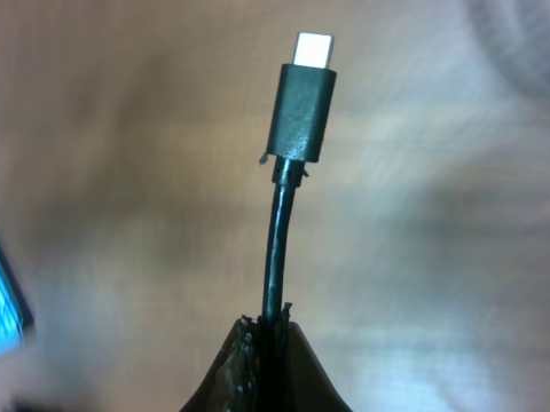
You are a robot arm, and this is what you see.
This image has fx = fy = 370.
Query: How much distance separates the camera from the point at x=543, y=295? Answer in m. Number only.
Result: 0.243
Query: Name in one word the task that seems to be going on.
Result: Plugging
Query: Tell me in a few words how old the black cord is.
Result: Can't tell from the photo
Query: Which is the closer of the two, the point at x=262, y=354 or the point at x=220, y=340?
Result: point at x=262, y=354
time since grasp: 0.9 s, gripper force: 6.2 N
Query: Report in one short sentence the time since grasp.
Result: The time since grasp is 0.9 s.
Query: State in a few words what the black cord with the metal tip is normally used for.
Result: Charging or connecting devices
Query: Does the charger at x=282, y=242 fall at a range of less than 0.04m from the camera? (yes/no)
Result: No
